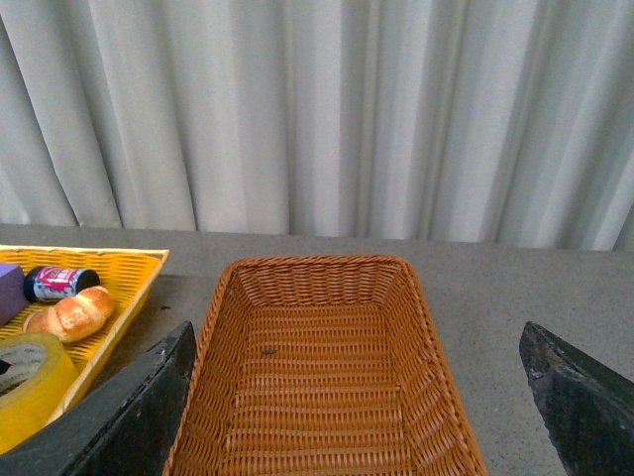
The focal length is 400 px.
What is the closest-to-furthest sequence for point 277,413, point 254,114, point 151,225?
point 277,413
point 254,114
point 151,225

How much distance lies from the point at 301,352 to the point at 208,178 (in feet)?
1.203

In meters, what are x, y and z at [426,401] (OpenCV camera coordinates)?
(0.099, 0.144, 0.357)

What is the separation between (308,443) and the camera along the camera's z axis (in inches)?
13.90

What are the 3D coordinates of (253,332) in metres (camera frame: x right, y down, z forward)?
(-0.078, 0.108, 0.475)

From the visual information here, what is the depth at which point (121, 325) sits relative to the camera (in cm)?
43.7

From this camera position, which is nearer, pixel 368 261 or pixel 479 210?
pixel 368 261

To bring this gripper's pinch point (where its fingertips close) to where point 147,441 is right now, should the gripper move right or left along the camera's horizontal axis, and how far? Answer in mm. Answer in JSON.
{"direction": "left", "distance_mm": 41}

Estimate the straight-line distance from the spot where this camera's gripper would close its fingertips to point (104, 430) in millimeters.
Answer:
57

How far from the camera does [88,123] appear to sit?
2.100 ft

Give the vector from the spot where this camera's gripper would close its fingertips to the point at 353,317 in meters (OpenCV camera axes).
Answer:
(0.037, 0.071, 0.394)

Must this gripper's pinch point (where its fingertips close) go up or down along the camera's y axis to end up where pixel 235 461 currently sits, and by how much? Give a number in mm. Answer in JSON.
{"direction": "down", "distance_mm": 167}

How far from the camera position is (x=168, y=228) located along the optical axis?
2.390ft

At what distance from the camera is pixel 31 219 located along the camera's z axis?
74.0cm

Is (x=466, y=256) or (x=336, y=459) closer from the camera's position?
(x=336, y=459)

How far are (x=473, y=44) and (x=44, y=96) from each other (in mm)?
644

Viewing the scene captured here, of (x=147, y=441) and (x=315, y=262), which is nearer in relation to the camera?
(x=147, y=441)

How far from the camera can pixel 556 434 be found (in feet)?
0.284

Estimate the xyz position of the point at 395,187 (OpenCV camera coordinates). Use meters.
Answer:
(0.133, -0.094, 0.675)

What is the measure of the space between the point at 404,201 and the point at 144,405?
2.090 ft

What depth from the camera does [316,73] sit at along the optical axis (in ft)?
1.915

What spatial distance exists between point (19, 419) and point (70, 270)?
23.9 centimetres

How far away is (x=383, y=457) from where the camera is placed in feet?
1.118

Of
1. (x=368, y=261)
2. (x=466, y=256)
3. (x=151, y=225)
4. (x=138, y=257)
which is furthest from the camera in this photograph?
(x=151, y=225)

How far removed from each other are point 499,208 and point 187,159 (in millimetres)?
544

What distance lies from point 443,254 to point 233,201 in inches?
14.55

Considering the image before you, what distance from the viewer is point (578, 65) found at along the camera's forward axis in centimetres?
55.6
